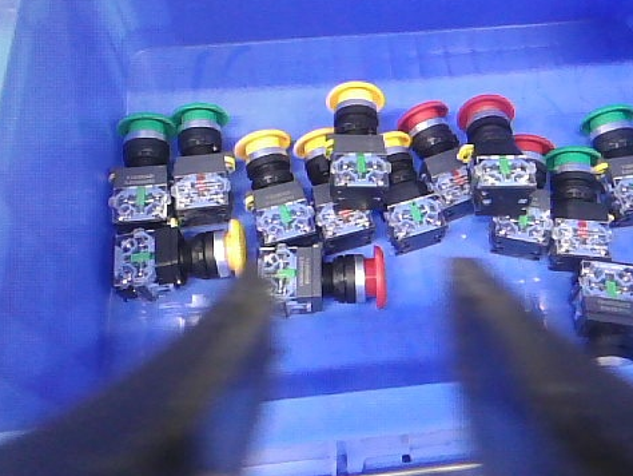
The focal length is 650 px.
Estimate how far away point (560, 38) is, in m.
0.521
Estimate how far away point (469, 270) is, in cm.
11.1
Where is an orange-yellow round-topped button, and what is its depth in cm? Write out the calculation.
Location: (353, 90)
Endpoints: (327, 97), (383, 95)
Apparent size = sqrt((383 - 327)^2 + (97 - 95)^2) = 56 px
True size ≈ 3.7 cm
Distance from the camera = focal length * true size / apparent size = 650 * 3.7 / 56 = 42.9 cm
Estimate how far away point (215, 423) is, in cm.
8.1
